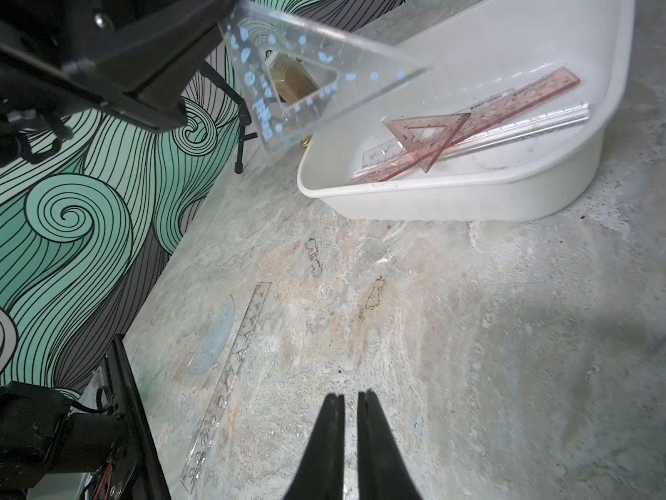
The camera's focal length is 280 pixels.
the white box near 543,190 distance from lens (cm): 14.9
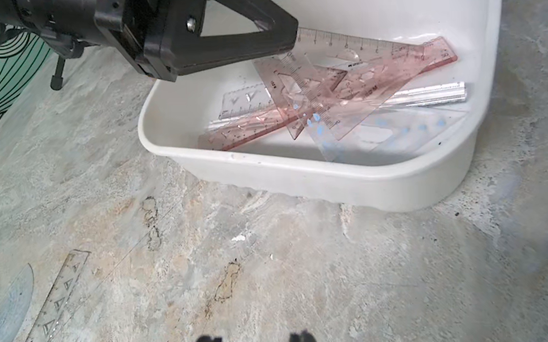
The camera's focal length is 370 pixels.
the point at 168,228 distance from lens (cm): 30.0
